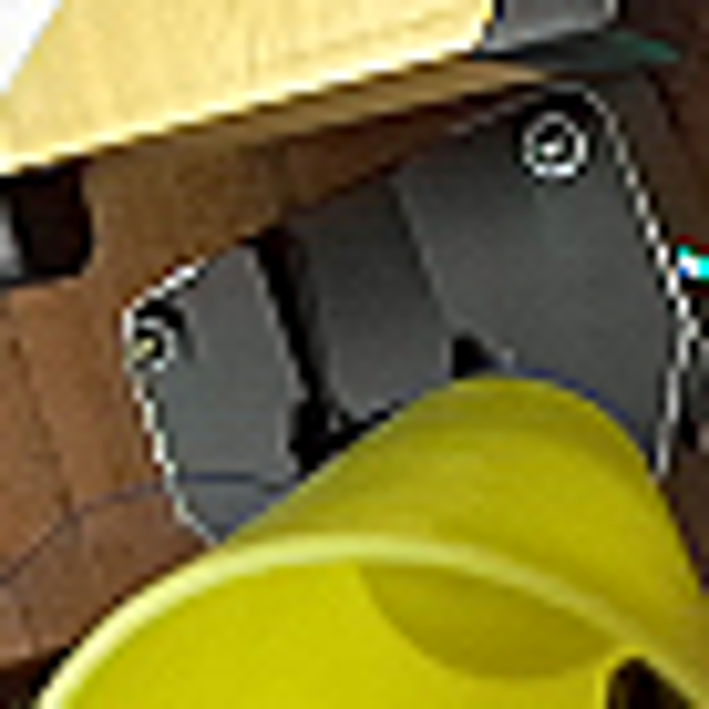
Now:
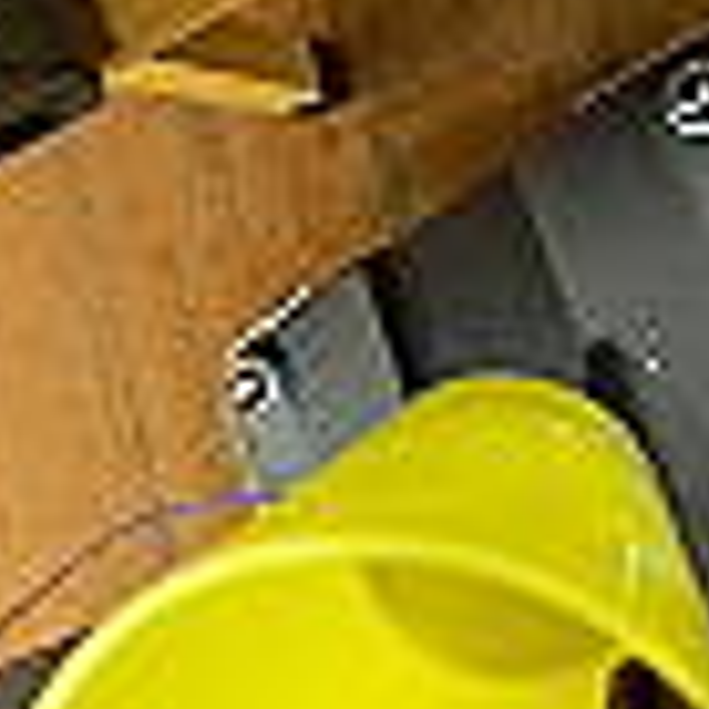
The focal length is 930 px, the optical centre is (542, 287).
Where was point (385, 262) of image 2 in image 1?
[272, 239]
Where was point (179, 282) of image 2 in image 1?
hidden
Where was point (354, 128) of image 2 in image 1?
hidden
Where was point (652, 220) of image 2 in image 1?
[507, 241]
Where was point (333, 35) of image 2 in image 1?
out of view
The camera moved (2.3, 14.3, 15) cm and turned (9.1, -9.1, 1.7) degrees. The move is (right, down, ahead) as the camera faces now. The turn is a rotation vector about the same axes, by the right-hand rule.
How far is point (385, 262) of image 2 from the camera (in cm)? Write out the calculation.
In image 1: (272, 239)
Lens distortion: small
Without the rotation = (272, 239) rotated by (-9.1, 9.1, -1.7) degrees = (427, 392)
Parallax in y = 392 - 262 = 130 px
Pixels from centre = 392 - 287 = 105 px
Depth = (focal length × move down - pixels from centre × move ahead) / parallax = (930 × 14.3 - 105 × 15) / 130 = (13299 - 1575) / 130 = 11724 / 130 = 90.2 cm
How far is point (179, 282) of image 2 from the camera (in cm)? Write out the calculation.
In image 1: hidden, so can't triangulate
Depth by eye ≈ 138.6 cm
